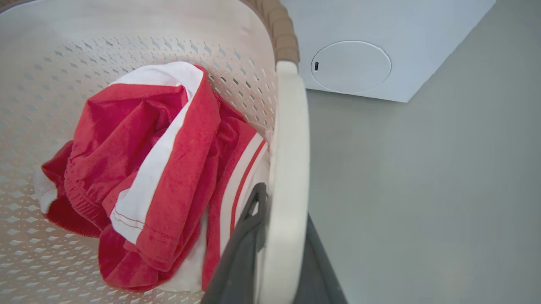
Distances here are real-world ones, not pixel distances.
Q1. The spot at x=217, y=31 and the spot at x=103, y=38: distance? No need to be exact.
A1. ~10cm

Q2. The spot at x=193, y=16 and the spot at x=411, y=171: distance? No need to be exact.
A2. ~22cm

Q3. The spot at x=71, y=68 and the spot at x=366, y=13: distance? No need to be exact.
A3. ~25cm

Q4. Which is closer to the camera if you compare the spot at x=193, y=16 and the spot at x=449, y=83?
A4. The spot at x=193, y=16

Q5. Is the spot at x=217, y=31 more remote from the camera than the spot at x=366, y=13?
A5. No

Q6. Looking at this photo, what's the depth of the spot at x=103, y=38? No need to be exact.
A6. ~15cm

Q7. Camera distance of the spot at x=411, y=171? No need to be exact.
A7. ~19cm

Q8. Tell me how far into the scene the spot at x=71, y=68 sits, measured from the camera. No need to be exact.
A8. ~17cm

